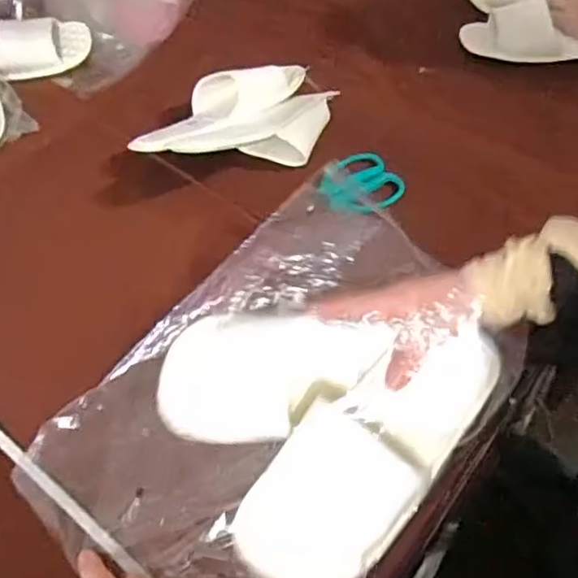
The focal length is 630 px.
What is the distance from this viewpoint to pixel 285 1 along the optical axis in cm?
95.5

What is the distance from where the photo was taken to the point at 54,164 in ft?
2.567

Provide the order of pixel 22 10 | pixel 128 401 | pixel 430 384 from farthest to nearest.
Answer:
pixel 22 10
pixel 128 401
pixel 430 384

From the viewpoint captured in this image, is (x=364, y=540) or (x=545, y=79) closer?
(x=364, y=540)

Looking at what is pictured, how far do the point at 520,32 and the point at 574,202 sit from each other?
0.891ft

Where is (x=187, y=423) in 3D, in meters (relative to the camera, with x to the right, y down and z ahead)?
(-0.079, 0.107, 0.514)

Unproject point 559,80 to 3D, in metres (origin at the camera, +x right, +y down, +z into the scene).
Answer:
(0.348, -0.269, 0.773)

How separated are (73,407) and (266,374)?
0.172 m

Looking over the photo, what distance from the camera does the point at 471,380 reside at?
0.479m

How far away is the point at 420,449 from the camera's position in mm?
470

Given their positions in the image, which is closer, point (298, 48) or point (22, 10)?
point (298, 48)

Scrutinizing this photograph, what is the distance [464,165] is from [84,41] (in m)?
0.559

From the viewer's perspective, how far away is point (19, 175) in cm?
77.6

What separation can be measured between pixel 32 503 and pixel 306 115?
0.469m

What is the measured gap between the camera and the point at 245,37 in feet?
2.948

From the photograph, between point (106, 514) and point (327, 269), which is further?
point (327, 269)

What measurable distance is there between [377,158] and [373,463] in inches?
14.93

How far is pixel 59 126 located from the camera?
2.693 feet

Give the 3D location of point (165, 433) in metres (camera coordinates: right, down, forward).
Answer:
(-0.097, 0.115, 0.518)

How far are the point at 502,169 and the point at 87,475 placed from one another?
522mm

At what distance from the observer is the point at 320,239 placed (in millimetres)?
574

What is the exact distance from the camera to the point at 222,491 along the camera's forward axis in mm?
468

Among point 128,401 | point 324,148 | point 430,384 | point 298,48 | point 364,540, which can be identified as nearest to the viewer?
point 364,540
